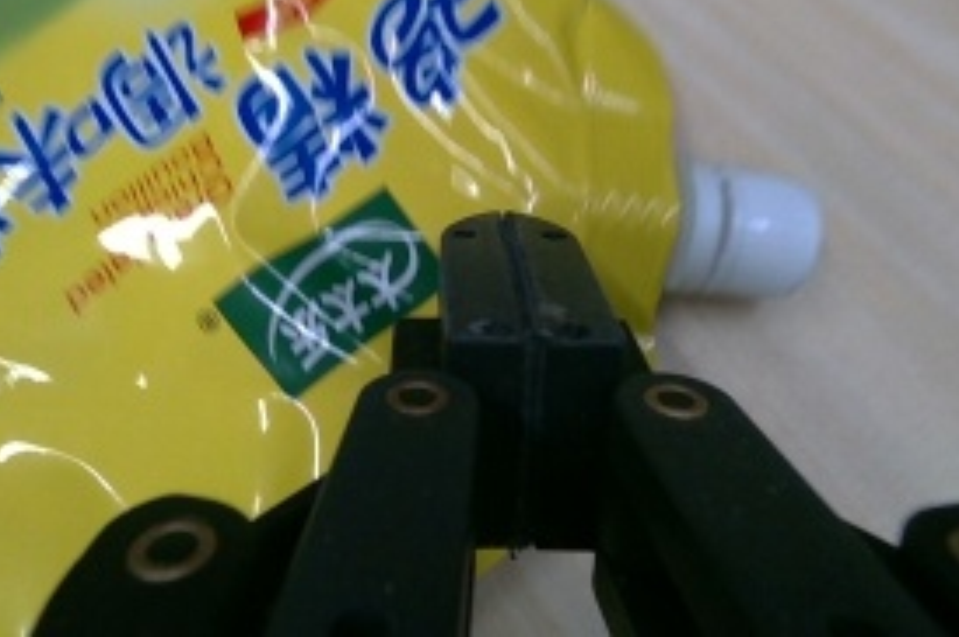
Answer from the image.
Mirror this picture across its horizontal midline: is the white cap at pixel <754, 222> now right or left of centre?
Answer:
Right
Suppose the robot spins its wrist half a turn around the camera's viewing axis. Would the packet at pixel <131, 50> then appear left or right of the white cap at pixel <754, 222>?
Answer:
Right
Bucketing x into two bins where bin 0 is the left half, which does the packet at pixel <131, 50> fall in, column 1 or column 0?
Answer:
Column 0
